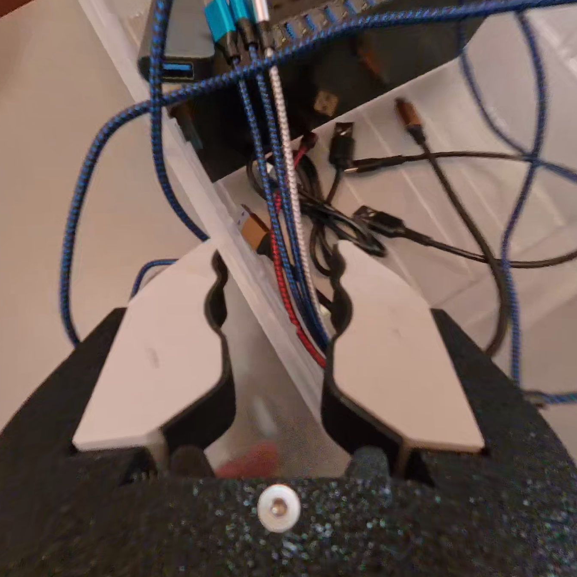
> Does the point at 424,451 fall at a range of less than 1 inch from the camera? Return a boolean.
false
> How much distance separates the camera from the point at 574,523? Measure in inches. Leave out the unit.
2
> I want to know how far the point at 469,320 is from the camera. Measure in inches. Leave out the unit.
8
> What's the depth to the point at 274,51? Measure in inches. Leave out the unit.
5
> How far apart are the point at 514,340 and the point at 274,51 in real space, point to point? Measure in inches. Leave out the unit.
7
> How far is the point at 198,407 from the point at 174,178? Measure in inches. Leave out the unit.
7
> Could you estimate how far the point at 174,178 is from the camera? Measure in inches. Leave out the unit.
8
> Find which of the point at 198,407 and the point at 514,340 lies farther from the camera.
point at 514,340
